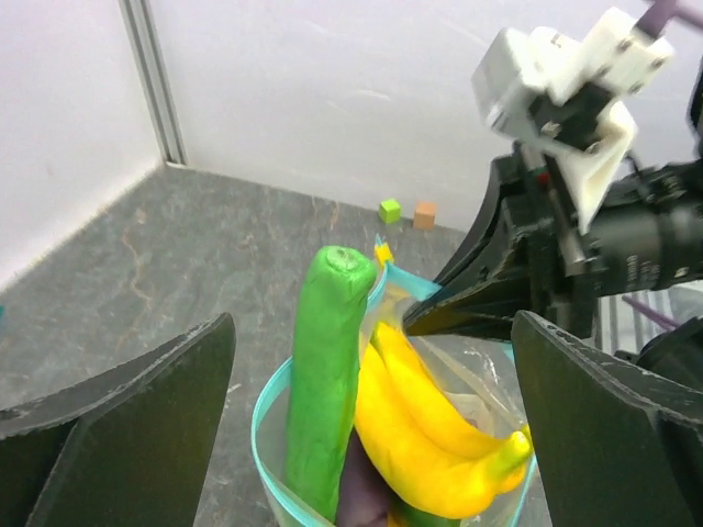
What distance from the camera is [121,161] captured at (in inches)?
30.07

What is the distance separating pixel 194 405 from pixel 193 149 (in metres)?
0.798

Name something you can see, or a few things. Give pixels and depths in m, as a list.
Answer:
- green cucumber (327, 362): 0.225 m

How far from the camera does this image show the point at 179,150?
2.772 feet

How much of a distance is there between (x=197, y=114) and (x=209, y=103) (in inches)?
1.44

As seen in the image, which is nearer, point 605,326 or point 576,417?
point 576,417

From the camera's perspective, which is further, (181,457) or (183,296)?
(183,296)

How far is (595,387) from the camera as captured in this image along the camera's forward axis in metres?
0.089

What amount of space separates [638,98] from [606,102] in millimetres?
482

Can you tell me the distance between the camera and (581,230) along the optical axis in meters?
0.194

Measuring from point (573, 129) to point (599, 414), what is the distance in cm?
11.2

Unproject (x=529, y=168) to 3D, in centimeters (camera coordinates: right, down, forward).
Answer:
(8.1, -4.3, 21.2)

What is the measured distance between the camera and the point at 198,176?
79.4 cm

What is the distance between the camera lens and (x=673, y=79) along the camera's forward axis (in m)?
0.514

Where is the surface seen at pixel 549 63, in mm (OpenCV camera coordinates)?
(69, -69, 160)

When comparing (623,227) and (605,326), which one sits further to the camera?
(605,326)

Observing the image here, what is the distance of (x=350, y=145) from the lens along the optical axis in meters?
0.724

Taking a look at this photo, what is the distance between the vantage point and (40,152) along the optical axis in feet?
2.071
